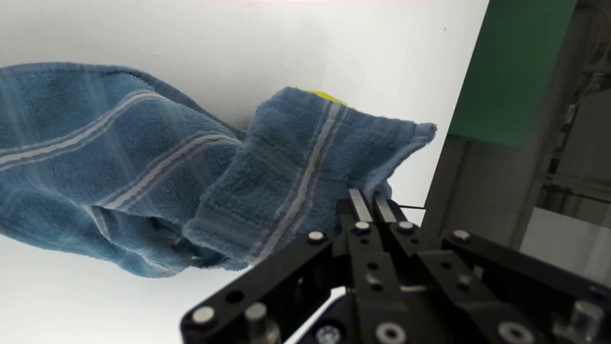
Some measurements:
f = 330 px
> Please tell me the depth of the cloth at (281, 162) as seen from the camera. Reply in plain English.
It's 17.5 cm away.
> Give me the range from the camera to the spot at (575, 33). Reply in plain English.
About 126.3 cm.
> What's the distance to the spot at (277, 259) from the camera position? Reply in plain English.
Its depth is about 10.7 cm.
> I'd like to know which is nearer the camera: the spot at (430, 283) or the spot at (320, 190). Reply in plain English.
It looks like the spot at (430, 283) is nearer.
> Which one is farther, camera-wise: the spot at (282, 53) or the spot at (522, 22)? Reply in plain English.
The spot at (522, 22), it's more distant.
